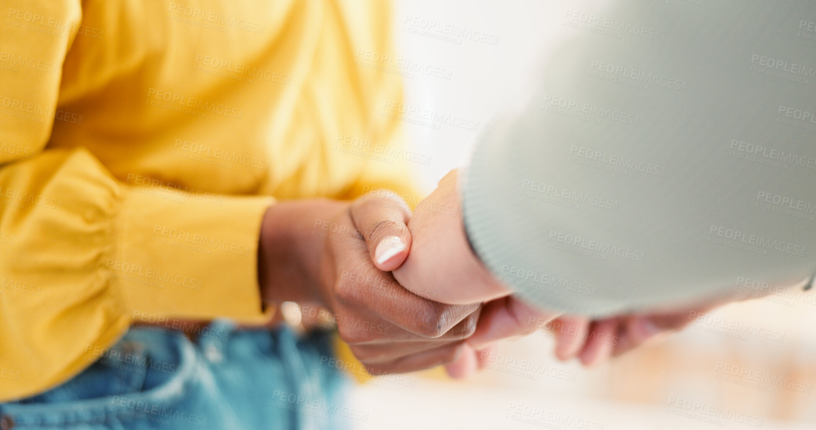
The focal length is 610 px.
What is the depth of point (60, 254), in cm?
29.7
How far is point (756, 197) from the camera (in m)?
0.186
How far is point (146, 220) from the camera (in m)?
0.311
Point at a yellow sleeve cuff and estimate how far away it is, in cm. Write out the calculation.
Position in the image: (188, 254)
Edges: (115, 241), (257, 268)
Size in pixels = √((257 - 115)² + (268 - 241)²) = 145 px
Physical size ≈ 7.5 cm
Distance from the camera = focal length × physical size / size in pixels = 610 × 7.5 / 145 = 31.6 cm
